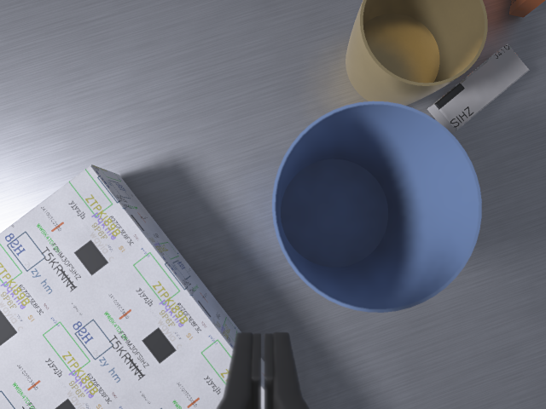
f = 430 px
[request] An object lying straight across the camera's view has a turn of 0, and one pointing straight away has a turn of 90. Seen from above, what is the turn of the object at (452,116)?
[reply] 39 deg
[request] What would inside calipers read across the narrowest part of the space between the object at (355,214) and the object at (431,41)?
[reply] 3.0 cm
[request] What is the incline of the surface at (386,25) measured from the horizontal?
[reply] 0 deg
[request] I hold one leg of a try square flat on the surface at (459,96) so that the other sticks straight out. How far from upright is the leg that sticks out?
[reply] 0 deg
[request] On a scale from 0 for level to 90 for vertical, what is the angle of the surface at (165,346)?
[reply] 0 deg
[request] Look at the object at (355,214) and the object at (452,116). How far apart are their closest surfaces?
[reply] 5.1 cm
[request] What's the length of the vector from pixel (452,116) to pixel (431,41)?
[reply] 4.9 cm
